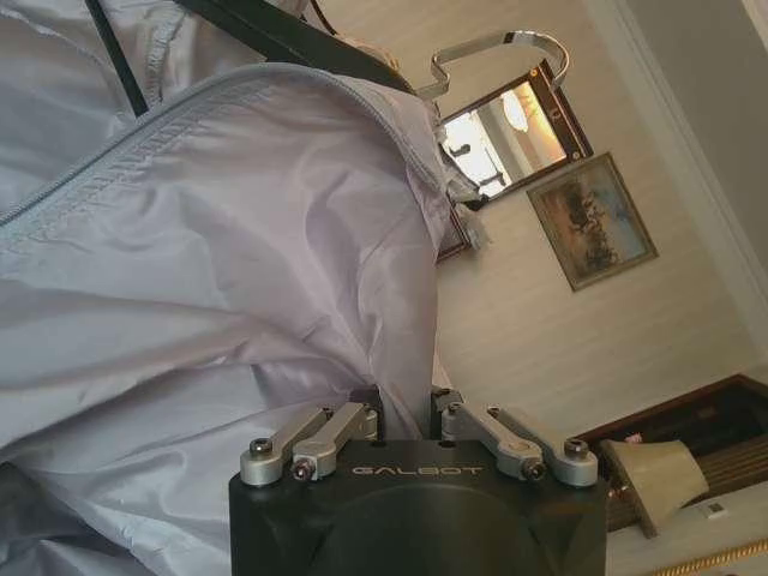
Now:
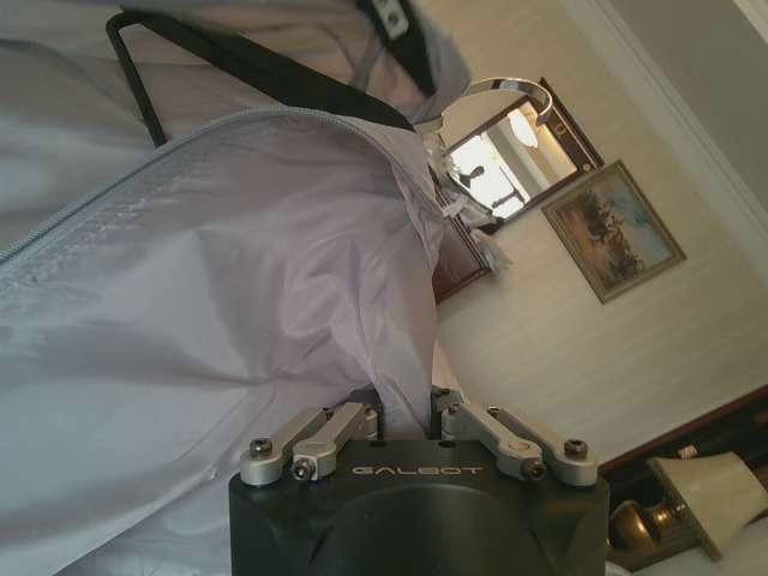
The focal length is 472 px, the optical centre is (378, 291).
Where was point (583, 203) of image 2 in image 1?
[568, 191]
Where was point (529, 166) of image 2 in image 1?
[515, 150]
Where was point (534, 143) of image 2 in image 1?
[524, 127]
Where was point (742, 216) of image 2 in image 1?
[715, 221]
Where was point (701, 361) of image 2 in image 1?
[658, 356]
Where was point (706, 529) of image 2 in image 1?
[646, 508]
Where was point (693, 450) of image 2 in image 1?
[638, 438]
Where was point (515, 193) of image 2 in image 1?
[498, 176]
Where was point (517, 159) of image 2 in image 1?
[504, 141]
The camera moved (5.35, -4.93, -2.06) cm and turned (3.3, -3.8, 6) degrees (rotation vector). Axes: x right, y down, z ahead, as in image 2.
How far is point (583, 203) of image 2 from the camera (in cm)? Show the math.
In image 1: (568, 191)
Lens distortion: small
With the camera's turn undone = (568, 191) rotated by (-3.3, 3.8, -6) degrees = (592, 195)
Disparity in x = 592 - 583 = 9 px, too small to triangulate
Depth: about 331.2 cm
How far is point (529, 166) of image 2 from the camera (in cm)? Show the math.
In image 1: (515, 150)
Lens distortion: small
With the camera's turn undone = (515, 150) rotated by (-3.3, 3.8, -6) degrees = (533, 161)
Disparity in y = 161 - 166 = -5 px, too small to triangulate
Depth: about 337.2 cm
